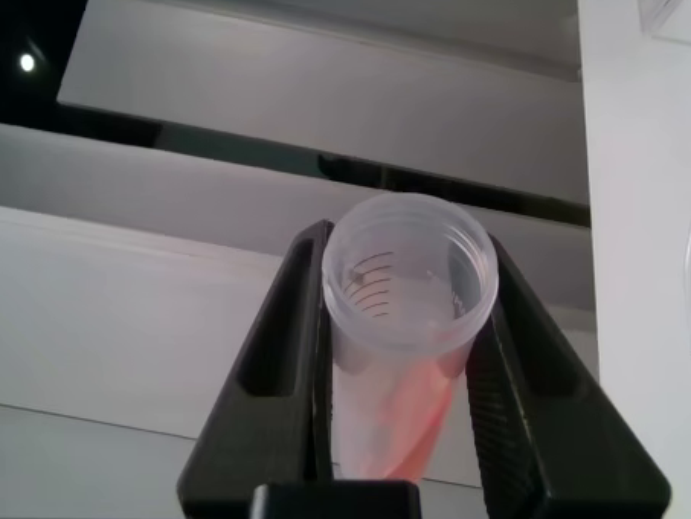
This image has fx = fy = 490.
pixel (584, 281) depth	1123 mm.
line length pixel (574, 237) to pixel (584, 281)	104 mm.
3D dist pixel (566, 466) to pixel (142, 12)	1823 mm.
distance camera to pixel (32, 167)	1116 mm.
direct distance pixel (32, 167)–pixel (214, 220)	427 mm.
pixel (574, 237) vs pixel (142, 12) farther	Pixel (142, 12).
